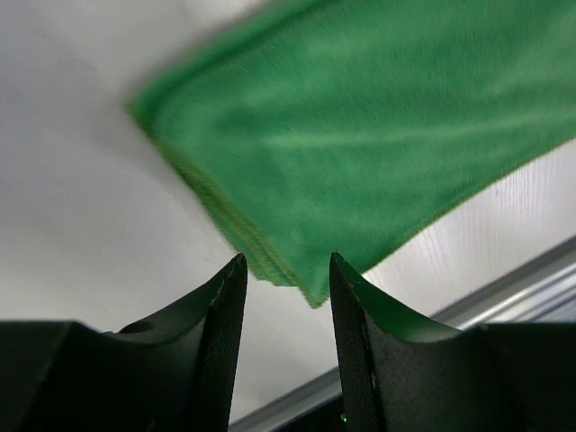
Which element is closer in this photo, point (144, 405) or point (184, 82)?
point (144, 405)

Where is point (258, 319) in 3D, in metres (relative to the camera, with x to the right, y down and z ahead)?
(-0.023, 0.076, 0.253)

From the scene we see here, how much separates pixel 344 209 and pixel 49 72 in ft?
0.507

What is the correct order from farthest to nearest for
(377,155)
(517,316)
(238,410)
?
1. (517,316)
2. (238,410)
3. (377,155)

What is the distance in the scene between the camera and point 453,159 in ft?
0.688

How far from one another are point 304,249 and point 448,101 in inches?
4.61

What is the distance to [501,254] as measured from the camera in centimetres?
29.4

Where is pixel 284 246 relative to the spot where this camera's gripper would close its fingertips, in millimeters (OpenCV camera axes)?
(-1, 1, 62)

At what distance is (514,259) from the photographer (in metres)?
0.305

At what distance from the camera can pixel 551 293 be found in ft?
1.153

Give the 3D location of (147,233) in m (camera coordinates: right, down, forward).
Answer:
(-0.078, 0.010, 0.190)

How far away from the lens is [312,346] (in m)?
0.291

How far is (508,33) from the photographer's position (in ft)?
0.573

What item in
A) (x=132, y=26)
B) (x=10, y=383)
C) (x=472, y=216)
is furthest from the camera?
(x=472, y=216)

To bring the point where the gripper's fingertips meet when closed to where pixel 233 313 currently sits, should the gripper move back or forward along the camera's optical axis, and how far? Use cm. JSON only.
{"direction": "back", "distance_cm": 3.6}

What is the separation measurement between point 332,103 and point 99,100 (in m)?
0.105

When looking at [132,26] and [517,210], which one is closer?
[132,26]

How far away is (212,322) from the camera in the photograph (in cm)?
8.5

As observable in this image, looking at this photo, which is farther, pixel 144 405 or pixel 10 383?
pixel 144 405

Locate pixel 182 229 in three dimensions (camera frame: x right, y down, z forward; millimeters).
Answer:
(-60, 8, 194)

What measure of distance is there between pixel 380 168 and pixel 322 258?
0.068 metres

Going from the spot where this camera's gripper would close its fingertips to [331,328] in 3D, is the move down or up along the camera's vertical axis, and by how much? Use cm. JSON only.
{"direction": "down", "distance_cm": 7.5}

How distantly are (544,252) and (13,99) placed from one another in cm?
39.4

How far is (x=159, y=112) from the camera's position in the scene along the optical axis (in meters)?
0.154

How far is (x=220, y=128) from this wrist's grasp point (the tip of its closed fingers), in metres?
0.067

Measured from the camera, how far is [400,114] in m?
0.183

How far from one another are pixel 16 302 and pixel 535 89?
1.044 feet
